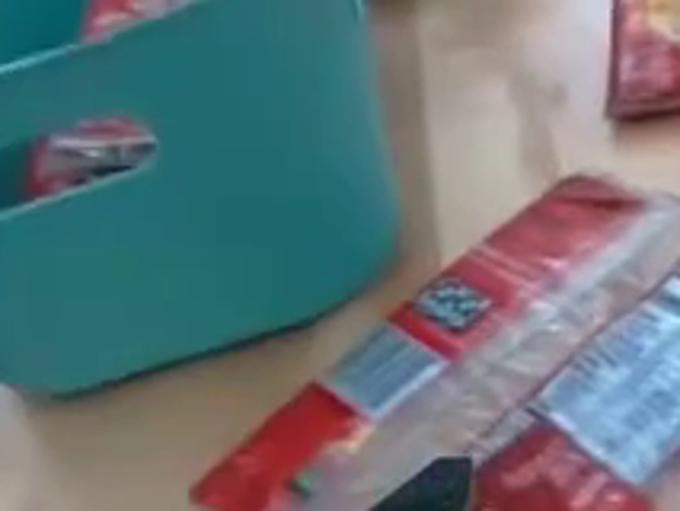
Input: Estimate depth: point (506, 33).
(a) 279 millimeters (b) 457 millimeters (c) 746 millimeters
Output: (b) 457 millimeters
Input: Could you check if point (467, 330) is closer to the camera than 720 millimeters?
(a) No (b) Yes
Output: (b) Yes
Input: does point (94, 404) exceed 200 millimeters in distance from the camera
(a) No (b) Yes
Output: (b) Yes
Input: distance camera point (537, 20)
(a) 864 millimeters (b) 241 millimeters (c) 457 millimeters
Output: (c) 457 millimeters
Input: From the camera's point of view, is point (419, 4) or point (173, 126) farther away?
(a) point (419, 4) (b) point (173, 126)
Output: (a) point (419, 4)
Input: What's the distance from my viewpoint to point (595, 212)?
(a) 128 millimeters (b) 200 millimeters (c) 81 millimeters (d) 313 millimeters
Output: (d) 313 millimeters
